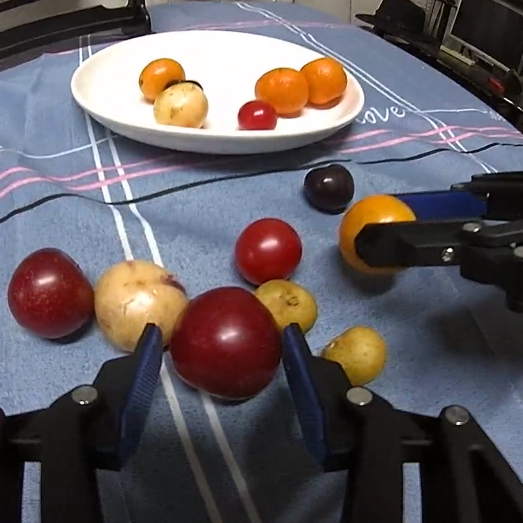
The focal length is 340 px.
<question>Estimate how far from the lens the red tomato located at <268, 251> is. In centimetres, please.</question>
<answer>around 15.0 cm</answer>
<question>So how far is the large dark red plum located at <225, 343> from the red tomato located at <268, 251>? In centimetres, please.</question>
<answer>around 5.6 cm</answer>
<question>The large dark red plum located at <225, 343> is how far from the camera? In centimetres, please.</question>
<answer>around 10.6 cm</answer>
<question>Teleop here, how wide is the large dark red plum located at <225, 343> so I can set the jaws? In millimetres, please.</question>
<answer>around 39 mm</answer>
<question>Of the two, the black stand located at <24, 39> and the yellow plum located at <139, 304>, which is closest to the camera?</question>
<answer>the yellow plum</answer>
